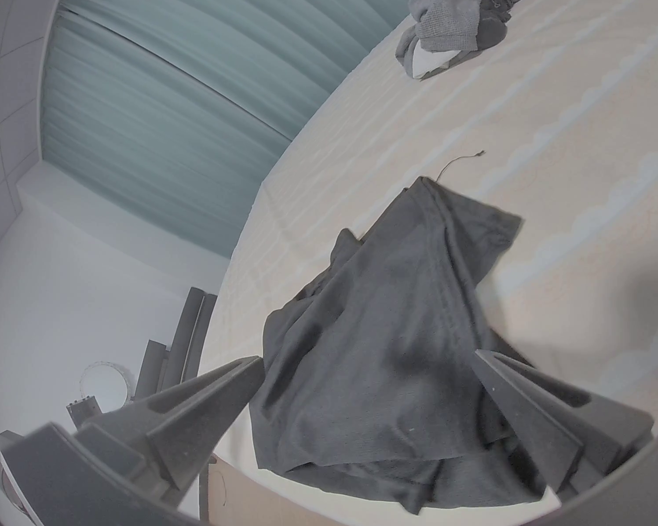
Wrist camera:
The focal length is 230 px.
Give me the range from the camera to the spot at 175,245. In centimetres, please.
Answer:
225.1
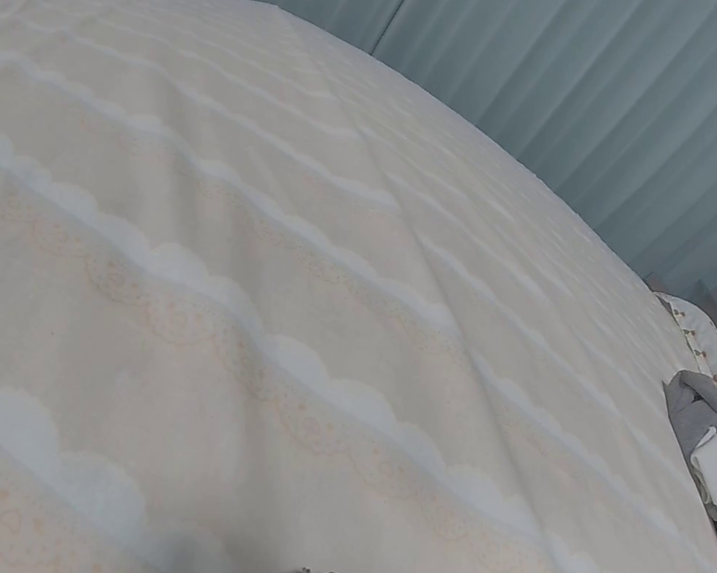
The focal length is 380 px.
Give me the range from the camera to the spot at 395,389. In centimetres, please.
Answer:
14.6
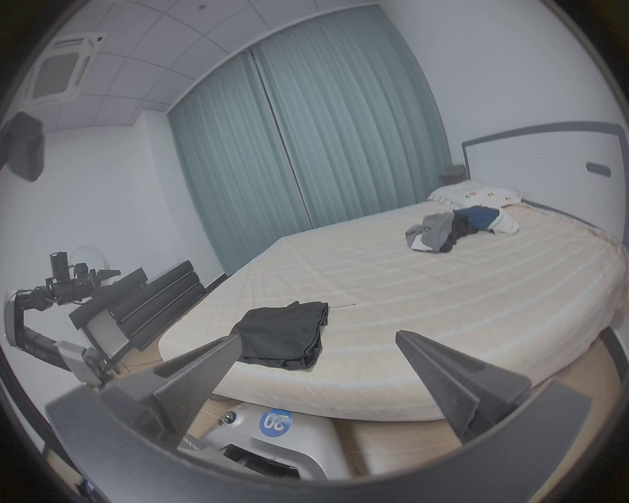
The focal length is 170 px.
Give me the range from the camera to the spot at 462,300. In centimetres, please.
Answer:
33.7
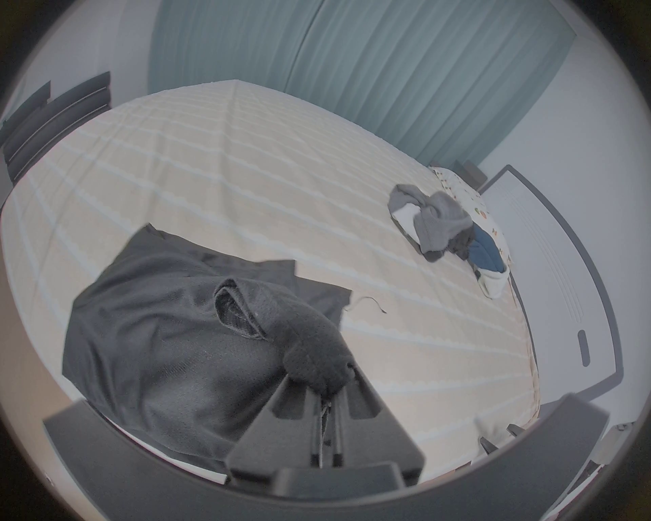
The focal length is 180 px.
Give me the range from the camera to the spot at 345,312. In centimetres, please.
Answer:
23.1
